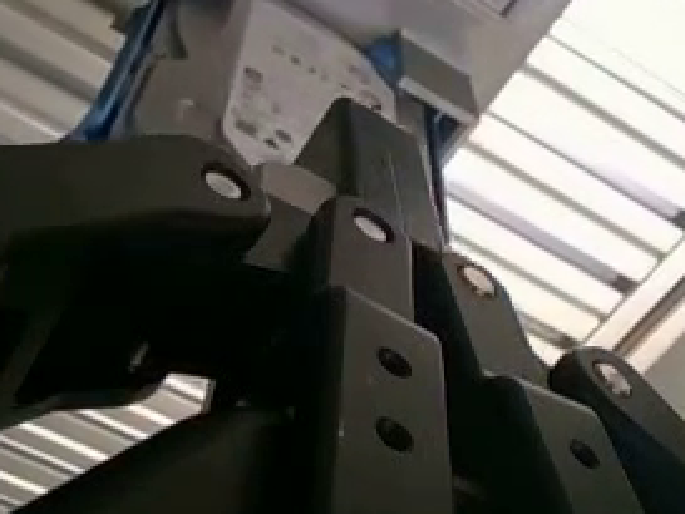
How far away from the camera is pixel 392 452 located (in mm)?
80

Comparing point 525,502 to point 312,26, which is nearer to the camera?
point 525,502

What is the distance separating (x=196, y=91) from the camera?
0.272m

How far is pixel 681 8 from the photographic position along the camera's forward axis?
365 millimetres

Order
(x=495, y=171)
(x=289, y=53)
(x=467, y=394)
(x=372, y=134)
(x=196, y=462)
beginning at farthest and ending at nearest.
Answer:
(x=495, y=171) → (x=289, y=53) → (x=372, y=134) → (x=467, y=394) → (x=196, y=462)

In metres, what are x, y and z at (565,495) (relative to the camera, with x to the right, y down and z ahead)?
(0.019, 0.020, 0.085)

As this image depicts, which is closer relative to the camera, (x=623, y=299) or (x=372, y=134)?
(x=372, y=134)

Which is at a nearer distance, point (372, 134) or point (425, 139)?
point (372, 134)

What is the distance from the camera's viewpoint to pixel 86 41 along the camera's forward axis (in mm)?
372

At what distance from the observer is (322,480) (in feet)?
0.243

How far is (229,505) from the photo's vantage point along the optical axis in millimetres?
78

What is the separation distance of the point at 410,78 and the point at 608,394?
0.769ft

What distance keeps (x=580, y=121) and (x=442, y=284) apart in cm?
29.2

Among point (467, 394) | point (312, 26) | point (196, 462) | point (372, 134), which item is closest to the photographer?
point (196, 462)

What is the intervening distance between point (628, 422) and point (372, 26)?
0.272 metres

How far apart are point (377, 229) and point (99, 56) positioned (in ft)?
0.930

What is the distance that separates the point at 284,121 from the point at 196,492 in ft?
0.710

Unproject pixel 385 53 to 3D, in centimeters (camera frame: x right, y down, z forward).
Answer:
(1.5, -7.4, 35.7)

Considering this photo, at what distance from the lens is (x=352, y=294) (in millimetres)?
97

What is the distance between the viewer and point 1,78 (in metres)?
0.381

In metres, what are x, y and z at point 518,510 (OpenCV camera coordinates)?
(0.015, 0.022, 0.088)

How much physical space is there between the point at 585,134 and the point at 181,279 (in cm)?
31.9

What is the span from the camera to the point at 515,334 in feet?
0.385
